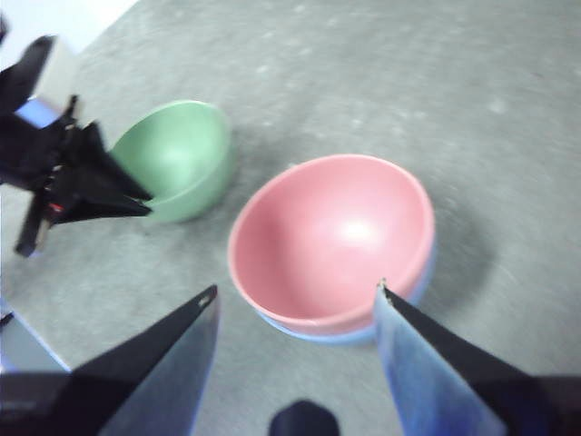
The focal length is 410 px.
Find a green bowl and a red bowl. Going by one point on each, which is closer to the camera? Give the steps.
Green bowl: pixel (177, 159), depth ≈ 51.2 cm
Red bowl: pixel (336, 236), depth ≈ 37.0 cm
Depths: 37.0 < 51.2
Closer to the camera: red bowl
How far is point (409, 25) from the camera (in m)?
0.536
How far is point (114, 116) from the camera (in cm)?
63.4
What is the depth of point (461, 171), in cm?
38.9
